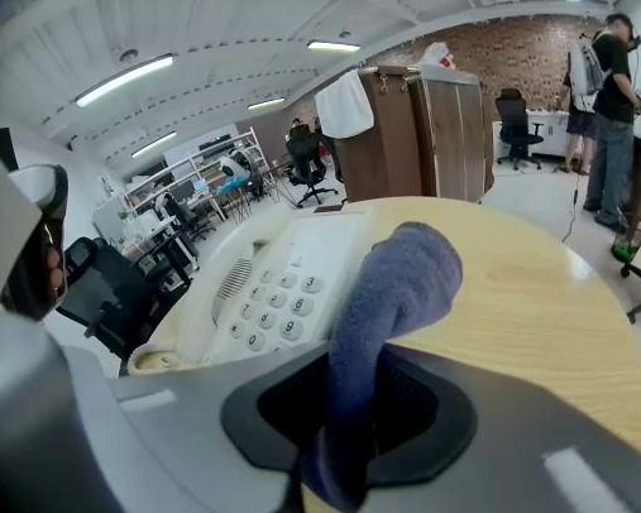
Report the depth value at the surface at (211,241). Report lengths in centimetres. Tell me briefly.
Looks like 327.6cm.

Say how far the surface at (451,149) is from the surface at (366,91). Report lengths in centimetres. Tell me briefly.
Best guess: 58.1cm.

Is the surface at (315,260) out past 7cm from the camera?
yep

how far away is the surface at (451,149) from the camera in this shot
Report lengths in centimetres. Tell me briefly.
Around 75.3cm.

